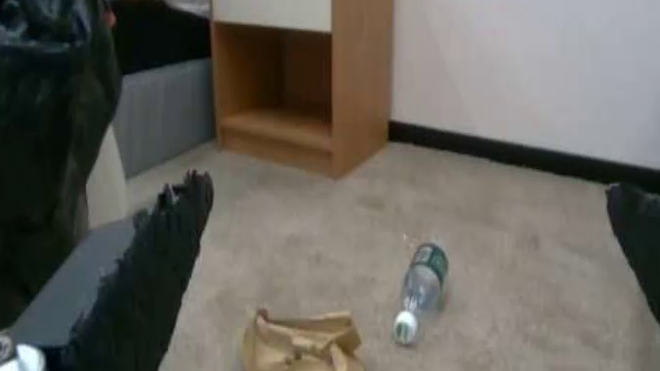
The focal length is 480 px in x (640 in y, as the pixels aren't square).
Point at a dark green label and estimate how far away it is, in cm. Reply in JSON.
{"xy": [431, 256], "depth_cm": 76.5}
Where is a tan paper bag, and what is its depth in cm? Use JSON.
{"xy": [304, 355], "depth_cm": 60.6}
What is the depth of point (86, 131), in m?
0.28
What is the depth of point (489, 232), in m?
0.99
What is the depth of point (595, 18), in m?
1.15
